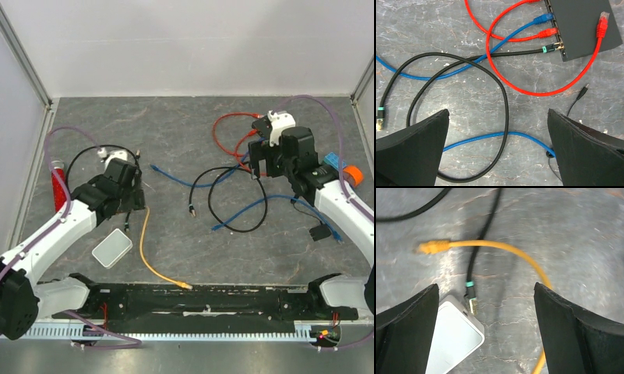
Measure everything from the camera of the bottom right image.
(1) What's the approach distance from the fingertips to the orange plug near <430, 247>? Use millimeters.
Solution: Around 84 mm.
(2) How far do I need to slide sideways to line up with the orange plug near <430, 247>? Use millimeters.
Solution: 67 mm left.
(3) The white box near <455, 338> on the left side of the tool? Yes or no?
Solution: Yes.
